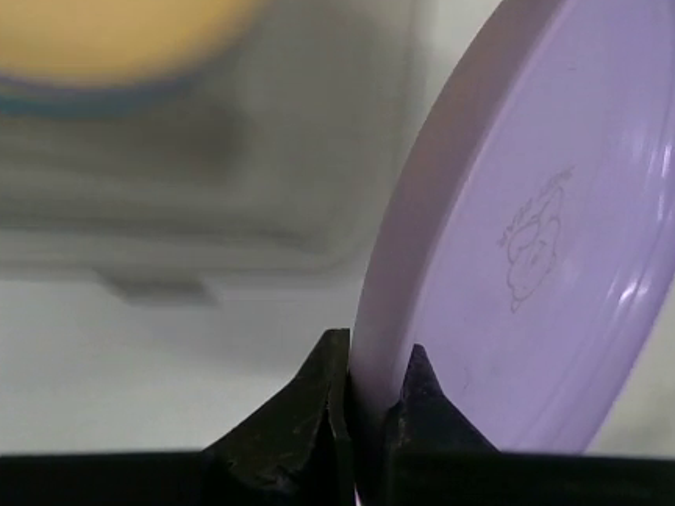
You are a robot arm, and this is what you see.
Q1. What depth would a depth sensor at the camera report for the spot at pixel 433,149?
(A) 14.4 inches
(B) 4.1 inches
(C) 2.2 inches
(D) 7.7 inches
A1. (B) 4.1 inches

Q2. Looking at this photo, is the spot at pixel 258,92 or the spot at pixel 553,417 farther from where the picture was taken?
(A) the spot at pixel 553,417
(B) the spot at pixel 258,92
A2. (B) the spot at pixel 258,92

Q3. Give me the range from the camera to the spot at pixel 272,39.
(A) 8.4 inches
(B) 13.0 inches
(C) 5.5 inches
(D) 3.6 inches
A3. (B) 13.0 inches

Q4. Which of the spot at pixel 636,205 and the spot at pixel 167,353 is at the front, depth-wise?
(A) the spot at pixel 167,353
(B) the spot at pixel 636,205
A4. (B) the spot at pixel 636,205

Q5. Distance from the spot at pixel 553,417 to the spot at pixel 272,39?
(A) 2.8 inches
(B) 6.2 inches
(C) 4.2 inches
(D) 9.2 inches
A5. (D) 9.2 inches

